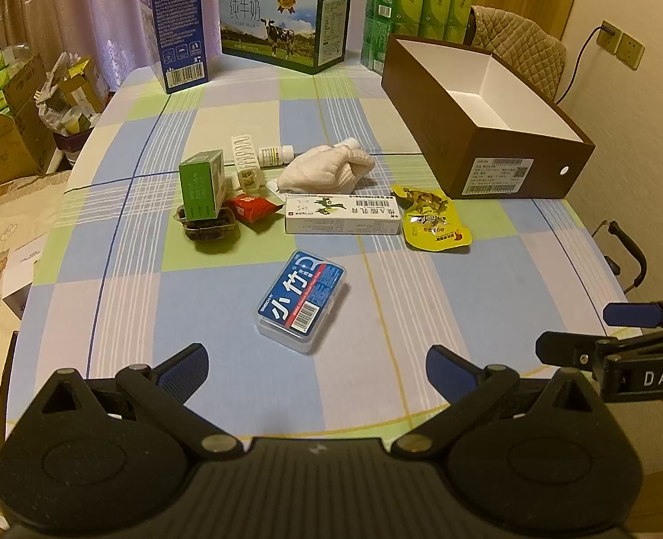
- Which object lies further away from the lens, the spot at [524, 392] or the spot at [575, 113]?
= spot at [575, 113]
- Who's farther from the camera here, the spot at [337, 16] or the spot at [49, 309]?
= spot at [337, 16]
- Could you estimate how far the spot at [132, 137] is from the camera? I need it in cm. Number only.
= 46.0
- Quick sanity check: the spot at [408, 228] more than 20 centimetres out from the camera?
= Yes.
- What's the distance from my viewpoint to the spot at [578, 263]? I need it in cm. Number only.
= 38.4
- Between the spot at [524, 392] and the spot at [408, 228], how far is it? I need it in cm. Number only.
= 30.9
- what's the real distance the spot at [575, 113] to the spot at [578, 263]
I need it in cm. Number only.
= 77.3
